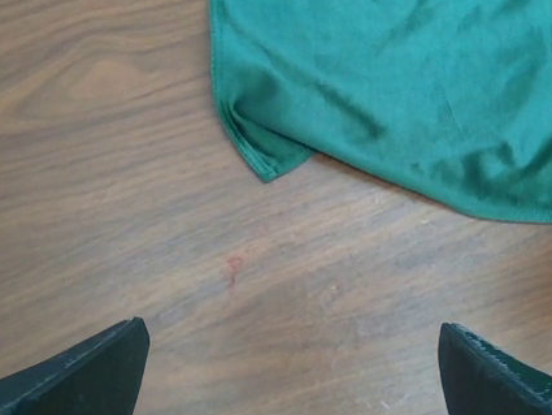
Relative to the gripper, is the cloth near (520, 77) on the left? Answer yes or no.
No
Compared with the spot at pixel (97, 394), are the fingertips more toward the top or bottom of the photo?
Top
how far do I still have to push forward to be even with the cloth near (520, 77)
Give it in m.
0.222
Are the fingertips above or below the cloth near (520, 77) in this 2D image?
Below
